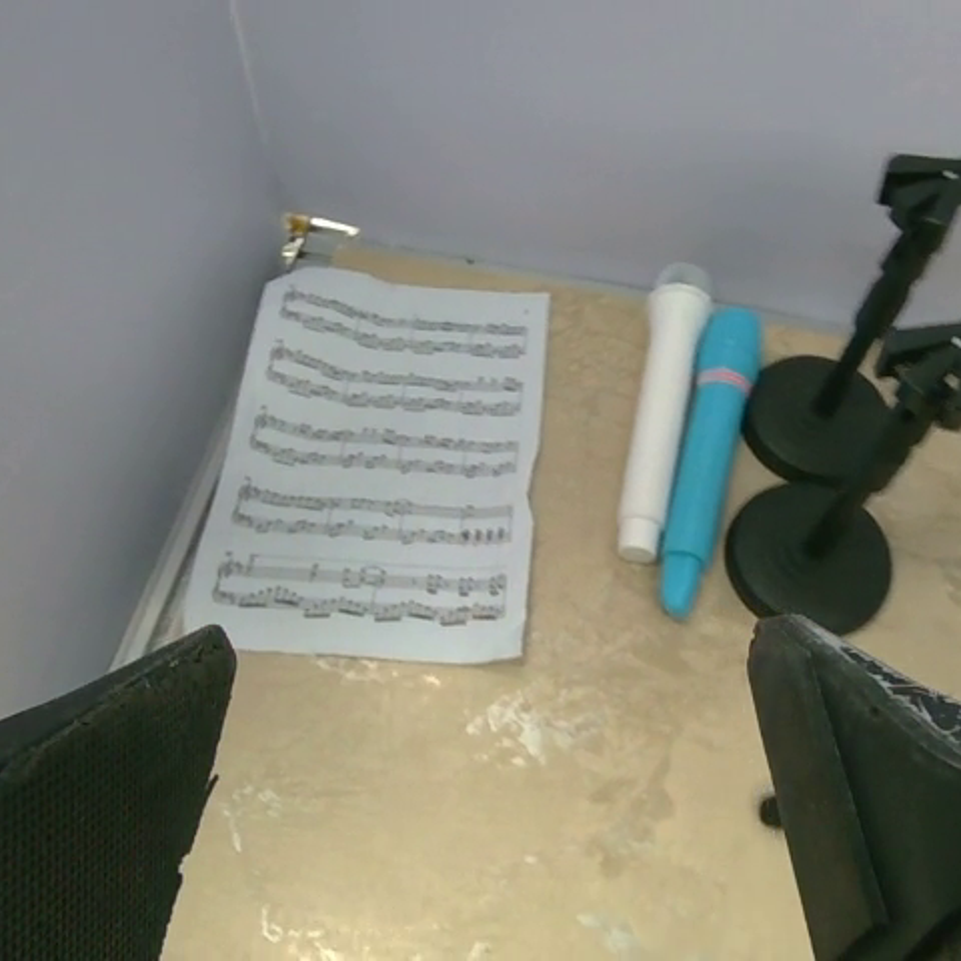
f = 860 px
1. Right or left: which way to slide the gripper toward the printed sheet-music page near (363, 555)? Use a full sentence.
To bring the tool in line with the printed sheet-music page near (363, 555), nudge it left.
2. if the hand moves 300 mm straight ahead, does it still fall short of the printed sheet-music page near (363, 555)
No
